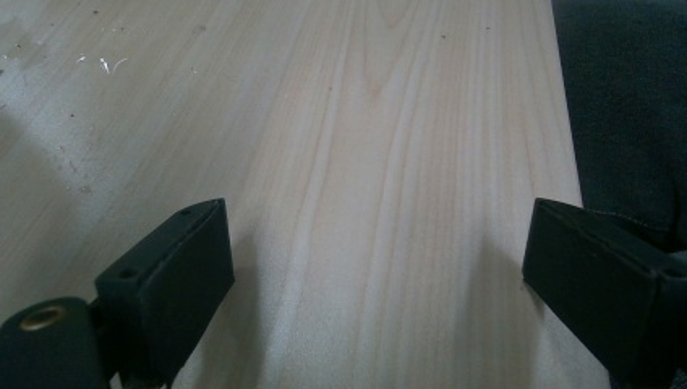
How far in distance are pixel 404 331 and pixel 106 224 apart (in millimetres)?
95

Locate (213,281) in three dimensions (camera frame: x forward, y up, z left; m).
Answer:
(0.082, -0.020, 0.030)

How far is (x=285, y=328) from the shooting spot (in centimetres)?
9.5

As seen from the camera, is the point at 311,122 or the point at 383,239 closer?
the point at 383,239

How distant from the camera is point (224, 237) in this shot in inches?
3.37

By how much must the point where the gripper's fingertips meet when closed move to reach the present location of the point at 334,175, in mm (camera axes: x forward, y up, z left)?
(4, 14, 13)

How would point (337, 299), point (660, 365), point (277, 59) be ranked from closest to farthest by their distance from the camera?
point (660, 365) → point (337, 299) → point (277, 59)

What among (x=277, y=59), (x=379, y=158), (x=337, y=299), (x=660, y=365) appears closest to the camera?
(x=660, y=365)

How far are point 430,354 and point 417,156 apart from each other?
63 millimetres

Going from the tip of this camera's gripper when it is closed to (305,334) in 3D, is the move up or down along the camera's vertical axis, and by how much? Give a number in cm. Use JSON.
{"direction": "down", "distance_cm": 3.0}

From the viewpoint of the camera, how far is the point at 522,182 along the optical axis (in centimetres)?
11.7

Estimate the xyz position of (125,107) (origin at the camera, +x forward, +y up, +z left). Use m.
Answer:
(0.130, 0.032, 0.081)

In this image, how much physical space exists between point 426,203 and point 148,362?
8.4 cm

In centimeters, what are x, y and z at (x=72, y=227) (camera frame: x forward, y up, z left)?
(10.7, -1.0, 8.4)

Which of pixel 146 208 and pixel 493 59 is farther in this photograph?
pixel 493 59

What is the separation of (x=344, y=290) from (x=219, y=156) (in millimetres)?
62

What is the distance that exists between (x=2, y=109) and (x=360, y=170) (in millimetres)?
134

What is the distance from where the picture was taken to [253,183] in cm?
11.5

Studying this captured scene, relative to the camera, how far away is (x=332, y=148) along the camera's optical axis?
0.122 metres

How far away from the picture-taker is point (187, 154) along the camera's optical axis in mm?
120

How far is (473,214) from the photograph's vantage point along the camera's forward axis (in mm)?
111

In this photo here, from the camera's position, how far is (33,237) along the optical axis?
10.6 cm

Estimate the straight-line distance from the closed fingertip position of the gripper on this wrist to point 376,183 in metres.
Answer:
0.011

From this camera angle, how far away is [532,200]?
4.49 inches

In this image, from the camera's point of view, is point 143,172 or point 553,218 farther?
point 143,172

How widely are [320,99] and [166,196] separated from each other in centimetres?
6.4

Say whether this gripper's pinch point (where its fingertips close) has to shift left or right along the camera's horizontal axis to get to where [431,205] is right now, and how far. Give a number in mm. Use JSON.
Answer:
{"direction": "right", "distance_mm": 19}
